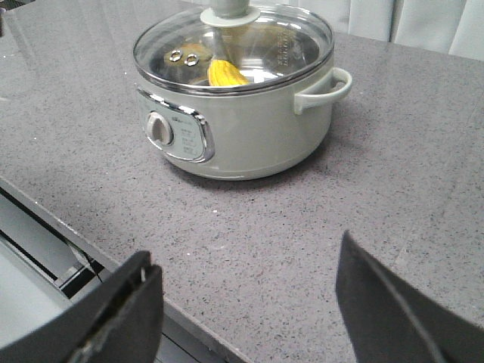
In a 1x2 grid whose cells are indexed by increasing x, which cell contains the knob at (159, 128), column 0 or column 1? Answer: column 0
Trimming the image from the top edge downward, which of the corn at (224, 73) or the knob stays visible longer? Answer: the knob
